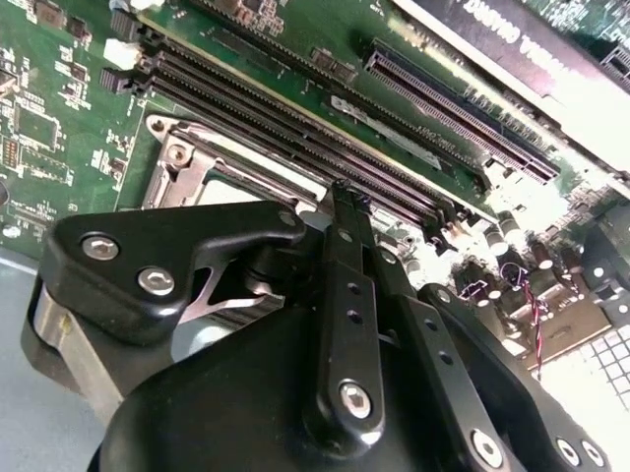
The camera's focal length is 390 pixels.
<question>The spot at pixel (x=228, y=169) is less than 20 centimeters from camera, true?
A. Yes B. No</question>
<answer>A.</answer>
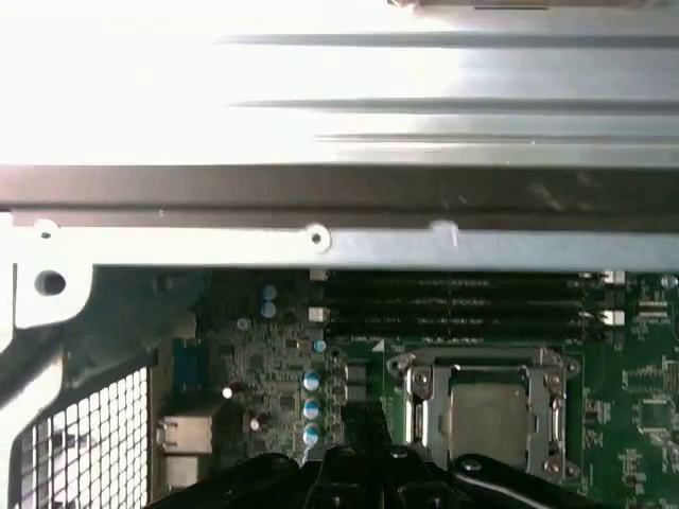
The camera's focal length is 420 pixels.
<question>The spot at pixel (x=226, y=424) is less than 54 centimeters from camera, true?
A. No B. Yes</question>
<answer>B.</answer>
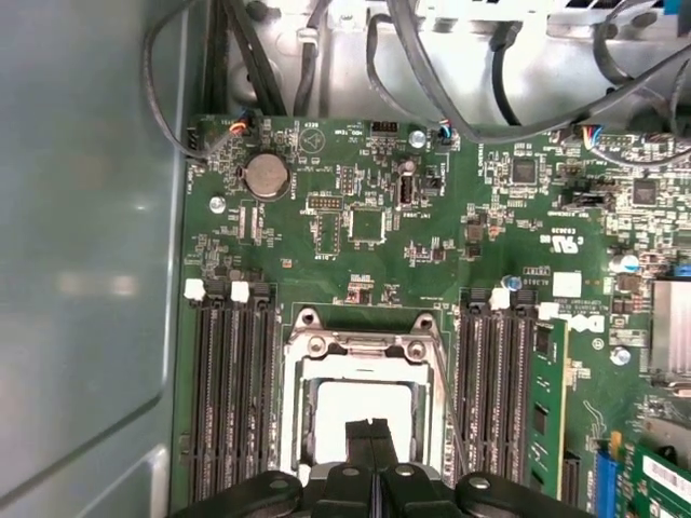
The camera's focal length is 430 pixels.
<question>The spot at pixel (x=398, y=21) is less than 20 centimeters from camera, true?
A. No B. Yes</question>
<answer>B.</answer>
